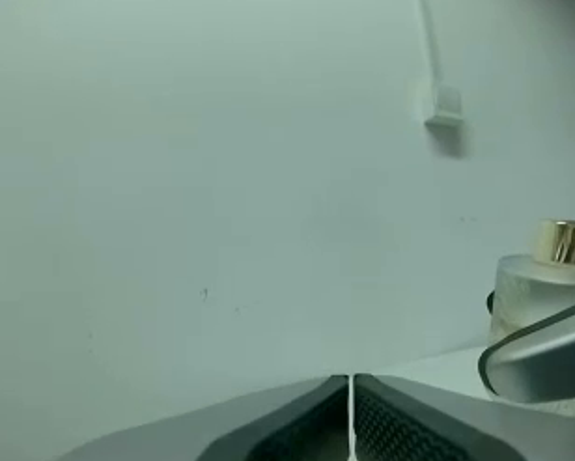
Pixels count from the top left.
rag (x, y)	not in view
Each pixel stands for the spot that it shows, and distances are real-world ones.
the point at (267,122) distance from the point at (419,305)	20 inches
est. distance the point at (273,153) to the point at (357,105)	8 inches
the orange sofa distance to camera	not visible
